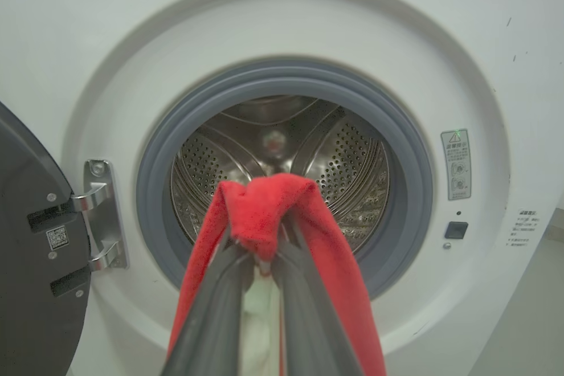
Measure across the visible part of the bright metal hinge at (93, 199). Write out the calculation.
Actual size ≈ 12.5 cm
Opposite edges: (87, 160), (106, 268)
Size in pixels = sqrt((106 - 87)^2 + (268 - 160)^2) = 110 px
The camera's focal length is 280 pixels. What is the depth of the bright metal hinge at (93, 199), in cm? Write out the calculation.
Depth = focal length * actual size / size in pixels = 280 * 12.5 / 110 = 31.8 cm
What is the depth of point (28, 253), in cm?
24.9
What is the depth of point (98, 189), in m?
0.302
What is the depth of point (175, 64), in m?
0.267
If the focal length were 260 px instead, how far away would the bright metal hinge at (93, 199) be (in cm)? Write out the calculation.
Depth = focal length * actual size / size in pixels = 260 * 12.5 / 110 = 29.5 cm
